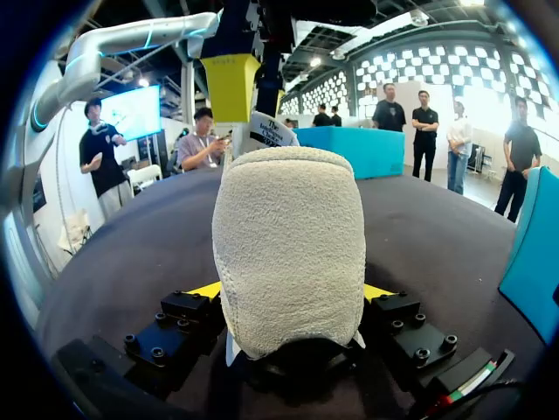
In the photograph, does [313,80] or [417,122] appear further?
[313,80]

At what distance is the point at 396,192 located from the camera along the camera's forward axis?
0.37 meters

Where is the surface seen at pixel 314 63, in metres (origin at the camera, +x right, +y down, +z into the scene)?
(0.734, -4.953, 4.471)

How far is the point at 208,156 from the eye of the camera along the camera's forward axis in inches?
60.36

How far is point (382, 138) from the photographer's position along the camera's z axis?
43.9cm

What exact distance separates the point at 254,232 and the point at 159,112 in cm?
248.8

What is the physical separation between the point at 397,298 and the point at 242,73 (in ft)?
0.43

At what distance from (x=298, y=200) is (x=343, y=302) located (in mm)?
40

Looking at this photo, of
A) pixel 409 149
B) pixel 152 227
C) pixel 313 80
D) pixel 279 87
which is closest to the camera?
pixel 279 87

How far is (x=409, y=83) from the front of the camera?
299.6cm

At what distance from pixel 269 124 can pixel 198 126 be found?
175.0 cm

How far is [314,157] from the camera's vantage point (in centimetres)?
6.5

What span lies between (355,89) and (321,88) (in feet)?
4.67

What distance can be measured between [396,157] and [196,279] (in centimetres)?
59.0

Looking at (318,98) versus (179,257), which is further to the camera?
(318,98)

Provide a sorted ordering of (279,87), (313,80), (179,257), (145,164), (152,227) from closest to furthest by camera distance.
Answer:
(279,87) < (179,257) < (152,227) < (145,164) < (313,80)

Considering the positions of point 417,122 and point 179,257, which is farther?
point 417,122

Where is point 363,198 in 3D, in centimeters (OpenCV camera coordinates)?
(14.4, -3.4, 34.5)

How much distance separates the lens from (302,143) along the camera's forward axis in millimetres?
524

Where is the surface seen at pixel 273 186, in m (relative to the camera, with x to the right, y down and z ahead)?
(-0.006, -0.010, 0.061)

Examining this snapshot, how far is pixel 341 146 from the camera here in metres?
0.41

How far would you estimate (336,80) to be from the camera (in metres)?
4.89

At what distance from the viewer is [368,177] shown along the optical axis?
473mm
